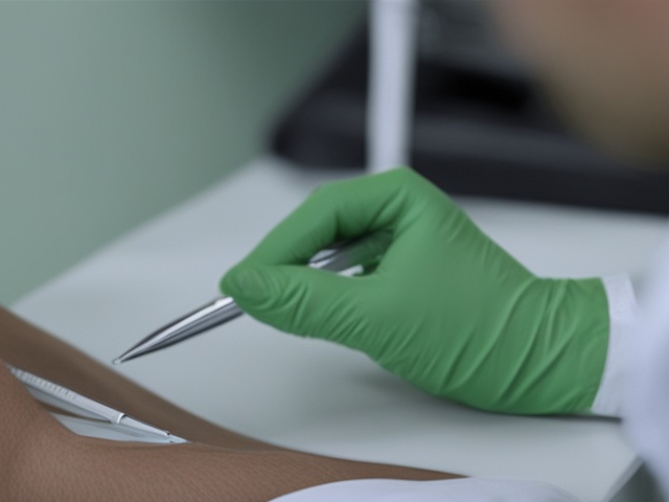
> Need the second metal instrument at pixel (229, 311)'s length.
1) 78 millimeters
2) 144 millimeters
2) 144 millimeters
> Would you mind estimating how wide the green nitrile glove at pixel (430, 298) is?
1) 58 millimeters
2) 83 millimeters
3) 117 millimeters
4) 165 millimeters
2) 83 millimeters
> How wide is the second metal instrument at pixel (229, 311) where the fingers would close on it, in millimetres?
9 millimeters.
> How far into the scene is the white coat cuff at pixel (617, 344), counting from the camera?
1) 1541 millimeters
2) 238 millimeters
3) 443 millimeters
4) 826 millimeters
4) 826 millimeters
